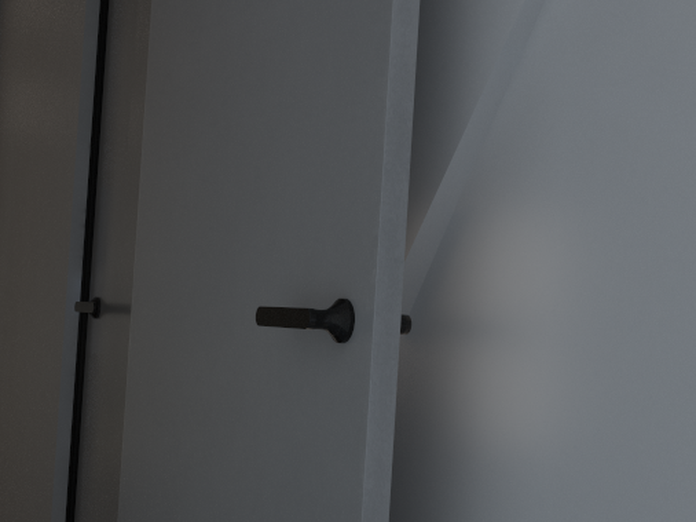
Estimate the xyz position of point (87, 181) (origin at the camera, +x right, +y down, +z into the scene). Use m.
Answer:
(-0.71, -0.22, 3.49)

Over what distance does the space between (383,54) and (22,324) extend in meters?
2.54

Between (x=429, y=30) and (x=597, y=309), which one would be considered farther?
(x=429, y=30)

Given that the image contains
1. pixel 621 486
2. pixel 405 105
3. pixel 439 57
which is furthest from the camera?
pixel 439 57

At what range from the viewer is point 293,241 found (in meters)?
1.78

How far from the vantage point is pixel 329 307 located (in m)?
1.62

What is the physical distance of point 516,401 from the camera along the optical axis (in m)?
1.57

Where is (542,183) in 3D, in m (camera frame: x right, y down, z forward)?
(0.25, -0.10, 1.55)

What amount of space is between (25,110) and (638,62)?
117 inches

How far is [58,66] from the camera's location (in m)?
3.71

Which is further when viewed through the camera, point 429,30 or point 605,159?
point 429,30

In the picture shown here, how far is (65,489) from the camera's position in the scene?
11.3 feet

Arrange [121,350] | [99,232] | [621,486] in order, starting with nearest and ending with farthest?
[621,486] < [121,350] < [99,232]

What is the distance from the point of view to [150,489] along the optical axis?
87.3 inches

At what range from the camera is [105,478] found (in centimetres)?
322

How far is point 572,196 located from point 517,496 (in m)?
0.39

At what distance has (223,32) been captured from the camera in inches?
81.8

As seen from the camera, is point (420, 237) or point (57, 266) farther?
point (57, 266)

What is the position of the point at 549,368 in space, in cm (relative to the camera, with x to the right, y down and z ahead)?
(25, 14, 151)

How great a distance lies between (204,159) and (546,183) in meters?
0.76

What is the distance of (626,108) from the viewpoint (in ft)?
4.64

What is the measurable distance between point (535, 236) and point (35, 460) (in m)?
2.43

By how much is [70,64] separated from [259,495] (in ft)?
6.88
